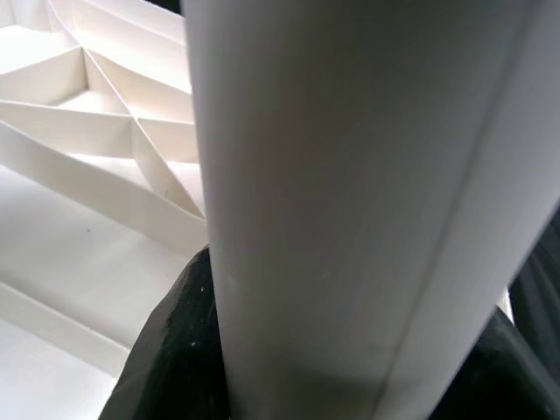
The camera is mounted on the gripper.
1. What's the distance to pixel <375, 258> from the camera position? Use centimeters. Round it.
I'd say 5 centimeters.
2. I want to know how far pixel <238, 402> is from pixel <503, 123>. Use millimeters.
The distance is about 60 millimeters.
